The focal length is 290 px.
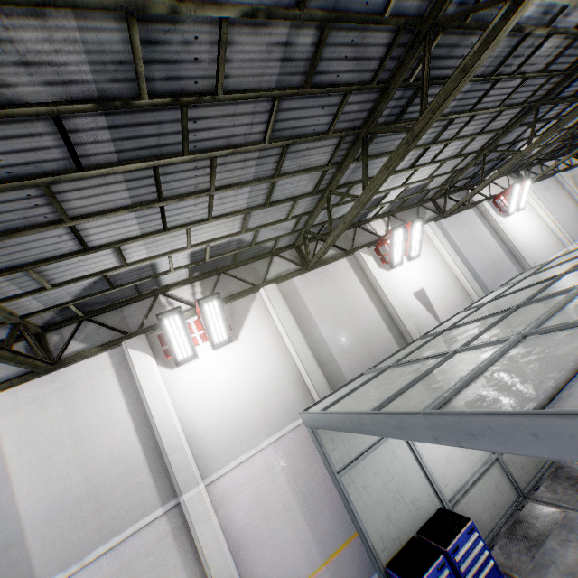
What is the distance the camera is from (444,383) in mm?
3643

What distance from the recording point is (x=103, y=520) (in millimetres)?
6145

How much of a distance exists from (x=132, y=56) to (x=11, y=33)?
3.18ft

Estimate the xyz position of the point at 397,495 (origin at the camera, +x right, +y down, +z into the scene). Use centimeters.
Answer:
(233, 442, 618)

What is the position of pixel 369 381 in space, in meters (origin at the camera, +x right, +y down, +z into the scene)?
(1.70, 1.95, 6.08)

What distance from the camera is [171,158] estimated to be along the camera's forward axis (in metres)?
4.39

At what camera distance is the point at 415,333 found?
10.0 metres

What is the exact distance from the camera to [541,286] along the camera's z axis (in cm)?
641

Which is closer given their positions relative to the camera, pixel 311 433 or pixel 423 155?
pixel 311 433

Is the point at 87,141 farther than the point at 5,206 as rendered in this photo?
No

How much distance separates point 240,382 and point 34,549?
5.03m

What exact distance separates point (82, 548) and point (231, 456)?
3.28 m

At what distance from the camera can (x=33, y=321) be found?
22.2 feet

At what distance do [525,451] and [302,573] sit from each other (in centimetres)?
732

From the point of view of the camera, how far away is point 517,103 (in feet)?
28.7

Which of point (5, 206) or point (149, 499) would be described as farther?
point (149, 499)

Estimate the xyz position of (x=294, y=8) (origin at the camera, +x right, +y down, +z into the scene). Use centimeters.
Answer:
(7, -330, 340)

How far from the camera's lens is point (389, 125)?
6.42 meters

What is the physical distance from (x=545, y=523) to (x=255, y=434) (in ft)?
21.5

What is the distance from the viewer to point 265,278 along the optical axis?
9438 mm

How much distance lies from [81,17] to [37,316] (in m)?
6.40

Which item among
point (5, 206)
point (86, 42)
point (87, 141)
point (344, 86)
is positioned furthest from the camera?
point (344, 86)

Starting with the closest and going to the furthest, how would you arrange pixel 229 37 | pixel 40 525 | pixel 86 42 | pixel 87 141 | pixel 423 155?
pixel 86 42
pixel 229 37
pixel 87 141
pixel 40 525
pixel 423 155
